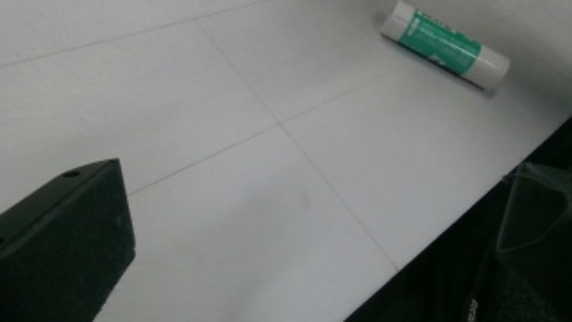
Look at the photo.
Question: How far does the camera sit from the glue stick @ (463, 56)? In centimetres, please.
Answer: About 28.3 cm from the camera.

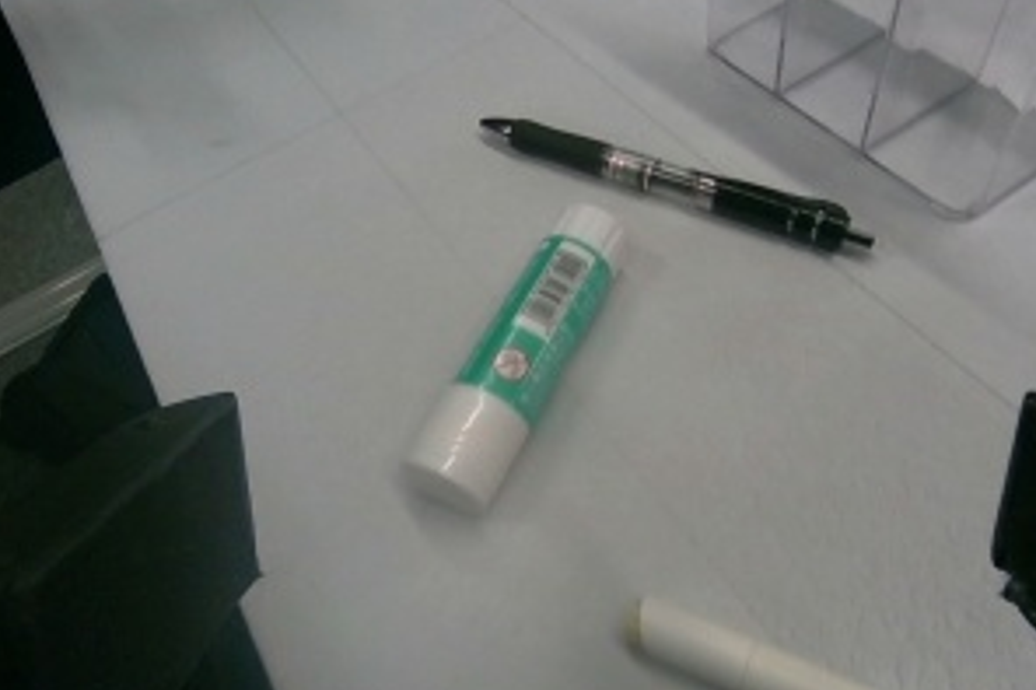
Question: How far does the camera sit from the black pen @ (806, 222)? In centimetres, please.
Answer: About 23.7 cm from the camera.

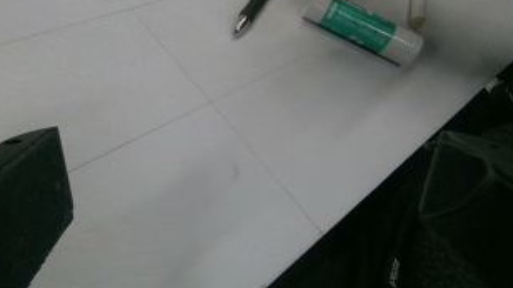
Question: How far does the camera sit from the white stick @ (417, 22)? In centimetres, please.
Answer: About 33.5 cm from the camera.

